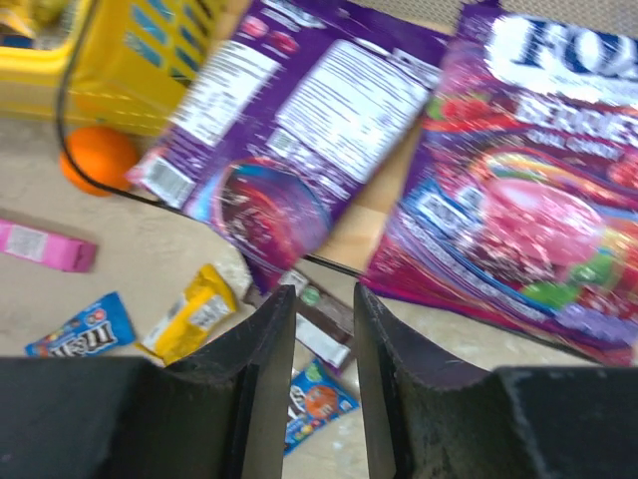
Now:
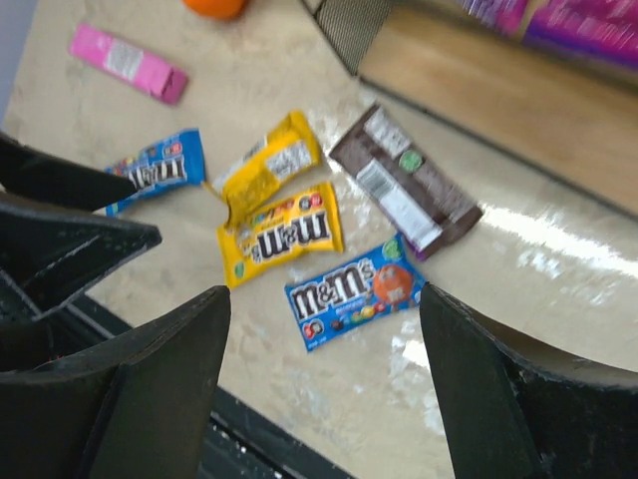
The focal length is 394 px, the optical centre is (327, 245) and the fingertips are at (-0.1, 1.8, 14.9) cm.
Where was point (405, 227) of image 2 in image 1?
[319, 351]
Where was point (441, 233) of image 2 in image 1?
[349, 350]
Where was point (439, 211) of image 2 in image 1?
[343, 332]
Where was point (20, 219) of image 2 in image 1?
out of view
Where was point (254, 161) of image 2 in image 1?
[179, 319]
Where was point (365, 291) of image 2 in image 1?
[301, 413]
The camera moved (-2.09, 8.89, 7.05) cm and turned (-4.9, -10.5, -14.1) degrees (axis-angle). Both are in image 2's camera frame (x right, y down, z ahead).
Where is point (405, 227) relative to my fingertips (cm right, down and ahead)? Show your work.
Same point in image 1: (319, 351)
Lens distortion: small
Without the rotation = (319, 351) rotated by (4.9, 10.5, 14.1) degrees = (369, 320)
Disparity in y = 320 - 227 = 93 px
Pixels from centre = 320 - 245 = 75 px
Depth = (focal length * move down - pixels from centre * move ahead) / disparity = (394 * 8.89 - 75 * 7.05) / 93 = (3502.66 - 528.75) / 93 = 2973.91 / 93 = 32.0 cm
Right of the camera = (x - centre x) * depth / focal length = (405 - 327) * 32.0 / 394 = 6.3 cm
Down from the camera = (y - centre y) * depth / focal length = (227 - 245) * 32.0 / 394 = -1.5 cm
From the fingertips = (right, down, depth) - fingertips = (6.3, -1.5, 32.0) - (-0.1, 1.8, 14.9) = (6.4, -3.3, 17.1) cm
Between the fingers? no
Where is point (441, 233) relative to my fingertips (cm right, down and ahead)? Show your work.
Same point in image 1: (349, 350)
Lens distortion: small
Without the rotation = (349, 350) rotated by (4.9, 10.5, 14.1) degrees = (399, 328)
Disparity in y = 328 - 233 = 95 px
Pixels from centre = 328 - 245 = 83 px
Depth = (focal length * move down - pixels from centre * move ahead) / disparity = (394 * 8.89 - 83 * 7.05) / 95 = (3502.66 - 585.15) / 95 = 2917.51 / 95 = 30.7 cm
Right of the camera = (x - centre x) * depth / focal length = (441 - 327) * 30.7 / 394 = 8.9 cm
Down from the camera = (y - centre y) * depth / focal length = (233 - 245) * 30.7 / 394 = -0.9 cm
From the fingertips = (right, down, depth) - fingertips = (8.9, -0.9, 30.7) - (-0.1, 1.8, 14.9) = (9.0, -2.7, 15.8) cm
Between the fingers? no
